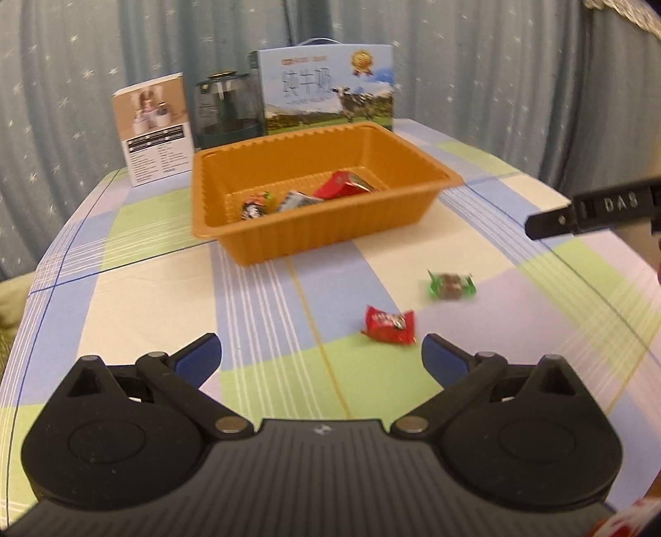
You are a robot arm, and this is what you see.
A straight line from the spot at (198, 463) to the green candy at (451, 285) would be 23.7 cm long.
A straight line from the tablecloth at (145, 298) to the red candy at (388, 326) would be 22.8 cm long.
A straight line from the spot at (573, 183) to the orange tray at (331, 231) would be 136.4 cm long.
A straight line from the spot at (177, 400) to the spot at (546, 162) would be 154.6 cm long.
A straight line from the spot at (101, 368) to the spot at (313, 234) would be 23.4 cm long.
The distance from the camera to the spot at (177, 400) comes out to 6.6 cm.
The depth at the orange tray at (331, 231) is 29.7 cm.
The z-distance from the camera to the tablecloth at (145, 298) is 26.6 cm.
